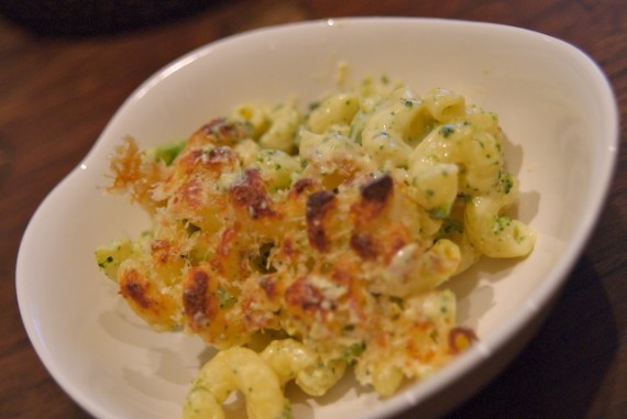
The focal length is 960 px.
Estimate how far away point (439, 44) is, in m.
0.323
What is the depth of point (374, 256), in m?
0.250
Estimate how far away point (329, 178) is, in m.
0.278
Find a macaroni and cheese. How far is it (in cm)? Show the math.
Pixel: (317, 238)
Edges: (122, 294), (515, 182)
Span in the image = √((515 − 122)² + (294 − 182)²) = 409 px
True span ≈ 11.5 cm
Depth = focal length × true span / span in the image = 960 × 11.5 / 409 = 27.0 cm
